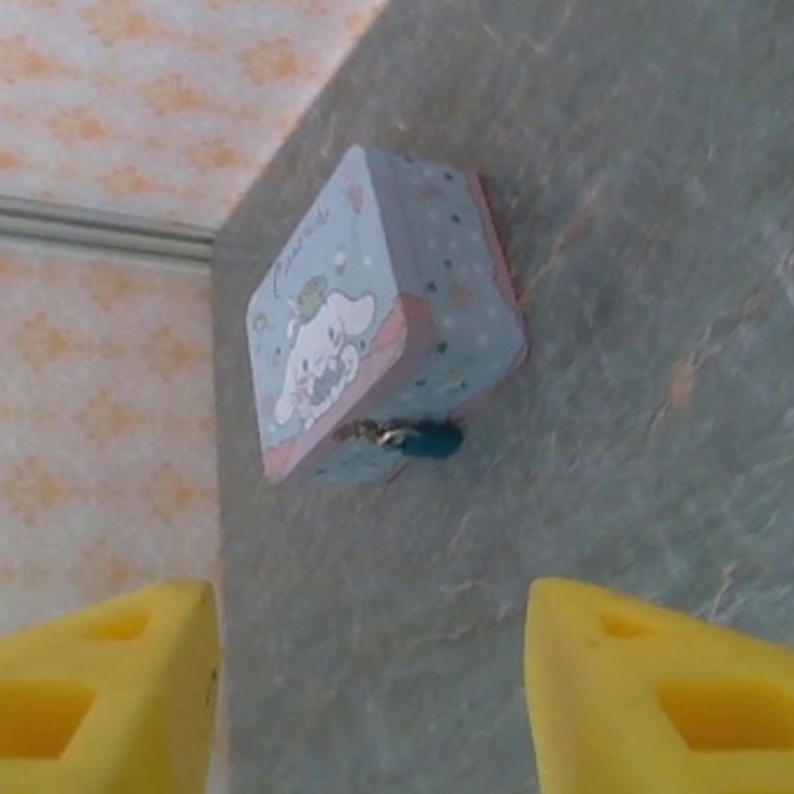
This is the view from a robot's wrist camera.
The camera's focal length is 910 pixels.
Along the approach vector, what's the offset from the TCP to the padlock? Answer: 13.2 inches more.
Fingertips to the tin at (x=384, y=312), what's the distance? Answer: 13.5 inches from the fingertips.
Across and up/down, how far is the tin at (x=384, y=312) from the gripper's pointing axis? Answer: You'd move 0.3 inches right and 5.2 inches down.
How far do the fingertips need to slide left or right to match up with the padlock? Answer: 1.3 inches right to line up with the padlock.
